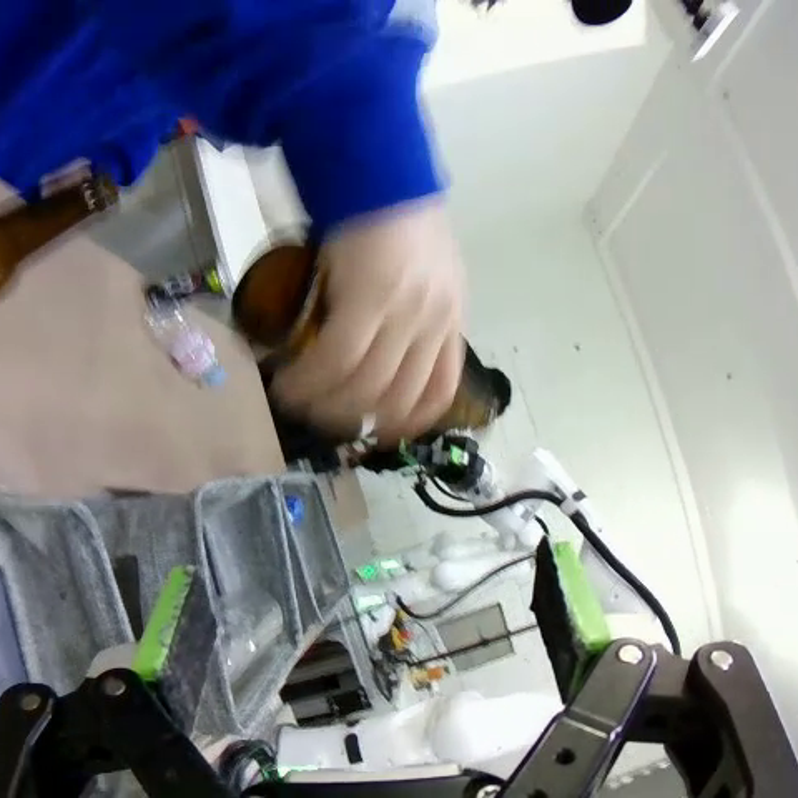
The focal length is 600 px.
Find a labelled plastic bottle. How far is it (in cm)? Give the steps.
Location: (187, 344)
Endpoints: (165, 349), (197, 326)
Size in pixels = sqrt((197 - 165)^2 + (349 - 326)^2) = 39 px
Actual size ≈ 5.5 cm
Distance = focal length * actual size / size in pixels = 600 * 5.5 / 39 = 84.6 cm
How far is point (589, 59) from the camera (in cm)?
191.9
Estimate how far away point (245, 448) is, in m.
1.020
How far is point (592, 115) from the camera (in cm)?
234.3
